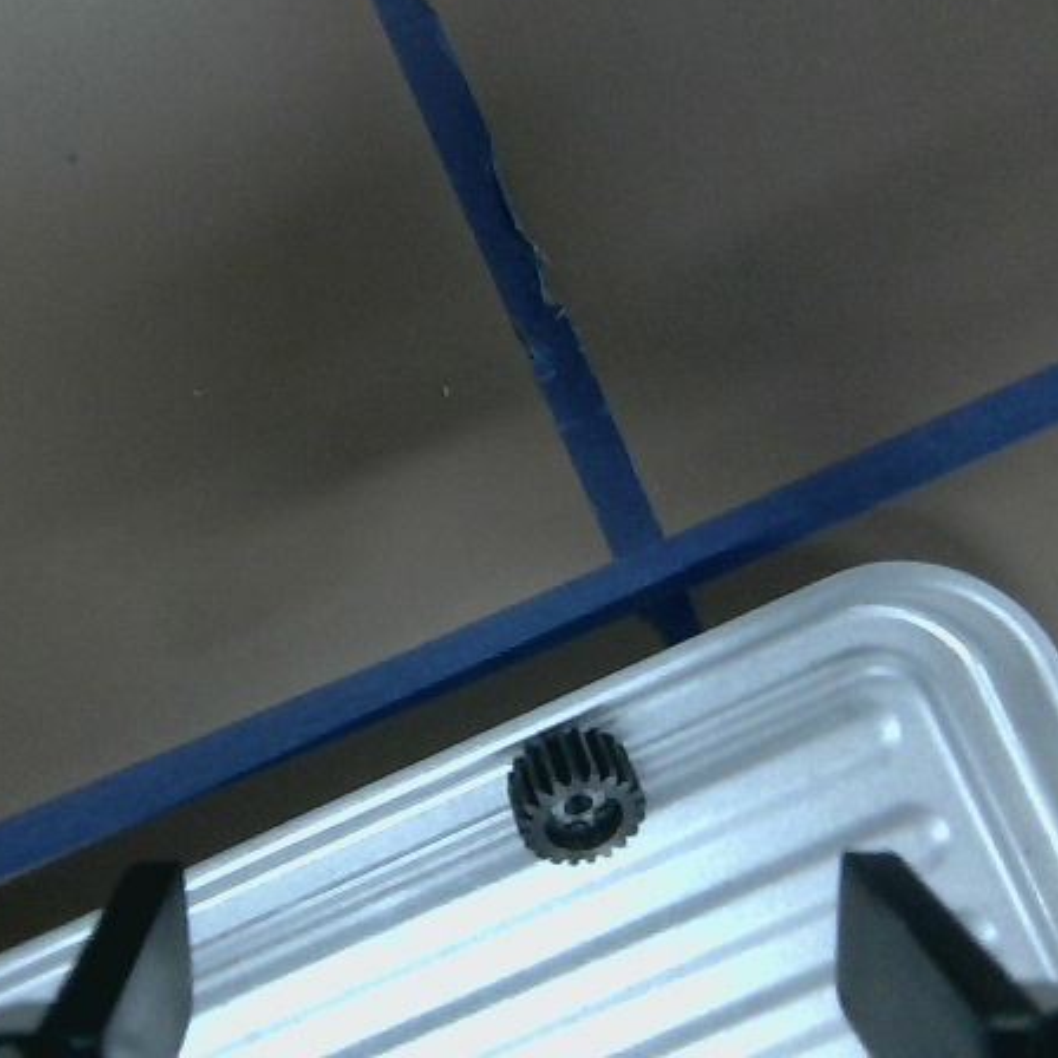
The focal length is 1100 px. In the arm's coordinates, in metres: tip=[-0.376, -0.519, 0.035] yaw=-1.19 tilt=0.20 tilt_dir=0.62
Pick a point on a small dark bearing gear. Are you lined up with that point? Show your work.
Small dark bearing gear: pixel (575, 787)
Going straight down, the gripper lands at: (502, 827)
Offset right in the picture ≈ 0.011 m
Offset up in the picture ≈ 0.009 m
Picture right, in the arm's axes = (cos(yaw), sin(yaw)) = (cos(-1.19), sin(-1.19)) = (0.372, -0.928)
Picture up, in the arm's axes = (-sin(yaw), cos(yaw)) = (0.928, 0.372)
Move = offset right · picture right + offset up · picture up = 0.011 · (0.372, -0.928) + 0.009 · (0.928, 0.372) = (0.012, -0.007) m
Goal = tip + move = (-0.376, -0.519) + (0.012, -0.007) = (-0.364, -0.526) m
Distance to move = √(0.012² + (-0.007)²) = 0.014 m
Lined up (within 0.02 m)? 0.014 < 0.02, so yes
